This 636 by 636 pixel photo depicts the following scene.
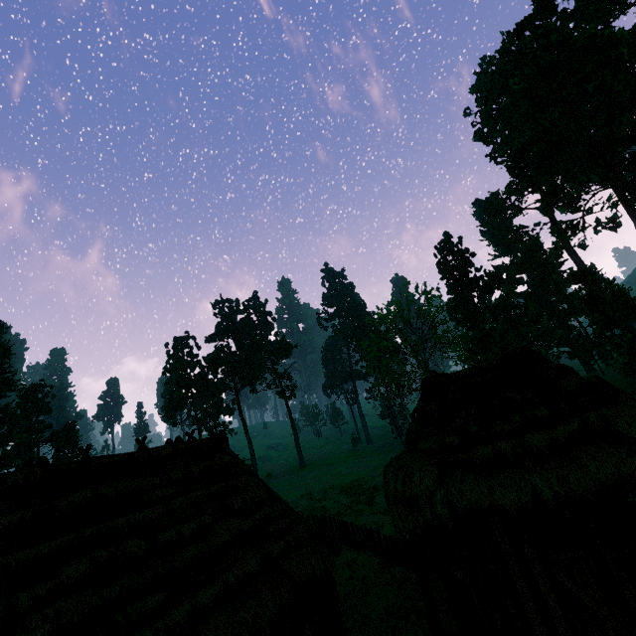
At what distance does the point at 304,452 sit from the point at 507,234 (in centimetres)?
6547

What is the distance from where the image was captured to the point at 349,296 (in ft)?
250

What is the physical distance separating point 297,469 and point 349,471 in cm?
2031

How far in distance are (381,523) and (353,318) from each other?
184 feet

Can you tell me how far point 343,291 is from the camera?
7388cm

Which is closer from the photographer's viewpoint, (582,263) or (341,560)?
(341,560)

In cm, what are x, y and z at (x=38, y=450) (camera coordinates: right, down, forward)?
(-4599, 2181, 5228)

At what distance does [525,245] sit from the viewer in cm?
5556

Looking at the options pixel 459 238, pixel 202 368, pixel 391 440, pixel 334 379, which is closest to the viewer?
pixel 459 238

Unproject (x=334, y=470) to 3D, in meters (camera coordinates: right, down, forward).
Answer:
(2.43, 22.58, 47.06)

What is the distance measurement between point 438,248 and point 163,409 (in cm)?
5140

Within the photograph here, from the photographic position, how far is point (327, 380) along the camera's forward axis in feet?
247

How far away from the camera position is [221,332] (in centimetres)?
6228

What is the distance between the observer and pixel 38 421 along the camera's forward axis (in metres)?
52.2

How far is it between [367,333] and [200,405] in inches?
1554

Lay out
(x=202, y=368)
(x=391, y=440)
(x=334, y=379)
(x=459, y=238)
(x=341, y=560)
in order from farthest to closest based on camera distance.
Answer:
(x=334, y=379) → (x=391, y=440) → (x=202, y=368) → (x=459, y=238) → (x=341, y=560)

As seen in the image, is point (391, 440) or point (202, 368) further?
point (391, 440)

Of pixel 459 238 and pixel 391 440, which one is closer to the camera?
pixel 459 238

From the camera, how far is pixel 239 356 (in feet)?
210

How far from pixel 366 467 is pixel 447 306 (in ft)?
77.5

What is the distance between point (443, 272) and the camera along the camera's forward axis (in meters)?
43.3

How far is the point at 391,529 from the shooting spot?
55.0 feet

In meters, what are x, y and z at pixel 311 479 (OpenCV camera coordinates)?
(-0.91, 22.74, 44.78)
